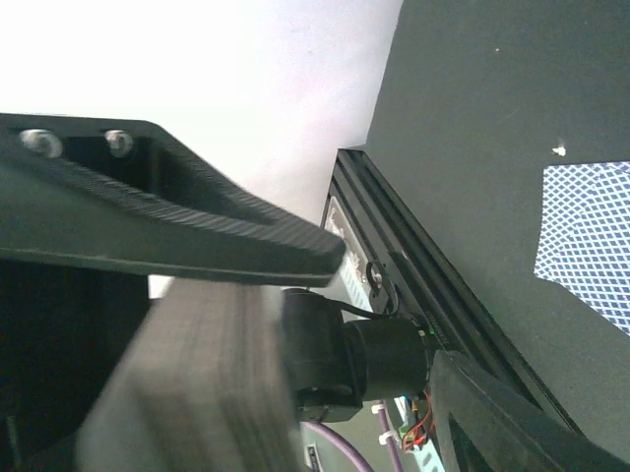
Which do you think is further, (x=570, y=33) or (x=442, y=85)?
(x=442, y=85)

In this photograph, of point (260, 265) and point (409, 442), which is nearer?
point (260, 265)

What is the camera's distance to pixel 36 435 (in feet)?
0.333

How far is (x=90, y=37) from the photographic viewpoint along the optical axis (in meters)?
0.401

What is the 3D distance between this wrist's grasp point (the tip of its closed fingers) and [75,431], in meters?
0.080

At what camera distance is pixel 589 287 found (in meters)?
0.187

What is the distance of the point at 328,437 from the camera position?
262mm

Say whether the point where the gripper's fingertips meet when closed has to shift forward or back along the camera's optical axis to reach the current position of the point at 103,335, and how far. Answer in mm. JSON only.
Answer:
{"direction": "forward", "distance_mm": 22}

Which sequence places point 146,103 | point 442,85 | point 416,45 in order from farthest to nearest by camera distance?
point 146,103 > point 416,45 > point 442,85

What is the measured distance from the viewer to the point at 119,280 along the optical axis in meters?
0.117

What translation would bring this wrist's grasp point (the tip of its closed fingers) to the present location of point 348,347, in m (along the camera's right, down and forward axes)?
(0.024, 0.046, 0.180)

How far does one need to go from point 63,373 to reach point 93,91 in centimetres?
42.3

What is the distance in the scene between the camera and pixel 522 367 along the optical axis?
229mm

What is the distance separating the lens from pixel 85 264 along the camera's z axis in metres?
0.066

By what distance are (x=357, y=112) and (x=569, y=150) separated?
0.344 metres

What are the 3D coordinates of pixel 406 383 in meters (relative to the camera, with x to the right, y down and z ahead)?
(0.070, 0.107, 0.282)

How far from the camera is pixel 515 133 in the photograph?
0.236 meters

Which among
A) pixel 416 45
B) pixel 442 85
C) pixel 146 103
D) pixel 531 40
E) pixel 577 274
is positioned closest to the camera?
pixel 577 274

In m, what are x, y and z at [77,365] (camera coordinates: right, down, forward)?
(-0.068, 0.037, 0.111)

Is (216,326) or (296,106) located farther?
(296,106)

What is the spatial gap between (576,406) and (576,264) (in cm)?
7.3

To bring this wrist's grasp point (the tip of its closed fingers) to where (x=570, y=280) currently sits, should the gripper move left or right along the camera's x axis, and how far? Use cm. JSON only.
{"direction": "right", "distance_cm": 13.1}

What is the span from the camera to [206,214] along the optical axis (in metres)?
0.073

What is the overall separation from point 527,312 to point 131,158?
224mm

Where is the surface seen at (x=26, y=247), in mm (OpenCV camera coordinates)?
(-48, 2, 64)

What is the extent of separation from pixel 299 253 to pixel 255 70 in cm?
44.0

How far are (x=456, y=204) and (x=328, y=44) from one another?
0.904 feet
